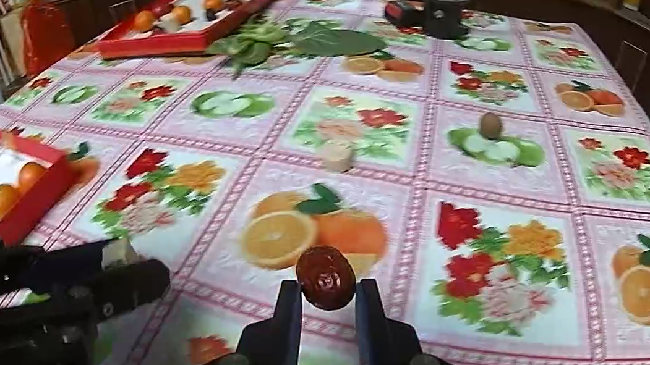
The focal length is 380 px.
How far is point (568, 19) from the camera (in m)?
0.921
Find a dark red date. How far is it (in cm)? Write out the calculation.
Location: (325, 276)
Edges: (314, 246), (340, 309)
Size in the image = √((340 − 314)² + (309 − 246)²) = 68 px
Physical size ≈ 2.4 cm
Depth = focal length × physical size ÷ size in the image = 380 × 2.4 ÷ 68 = 13.4 cm
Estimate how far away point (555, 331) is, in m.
0.161
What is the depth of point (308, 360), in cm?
16.4
